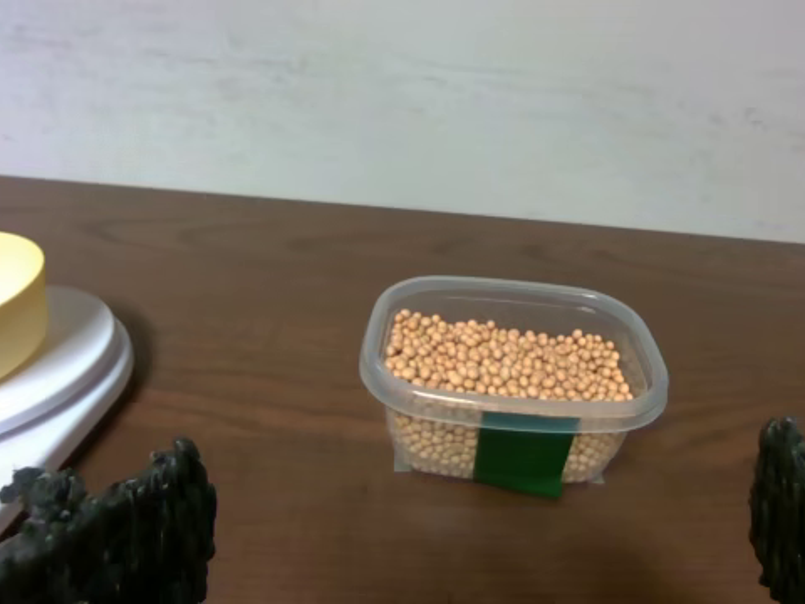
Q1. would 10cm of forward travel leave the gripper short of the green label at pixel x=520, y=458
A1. Yes

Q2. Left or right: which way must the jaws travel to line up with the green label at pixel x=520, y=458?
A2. From what I can see, right.

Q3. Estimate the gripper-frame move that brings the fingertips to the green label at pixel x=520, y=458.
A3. Go 2.5cm right, 11.9cm down and 14.8cm forward.

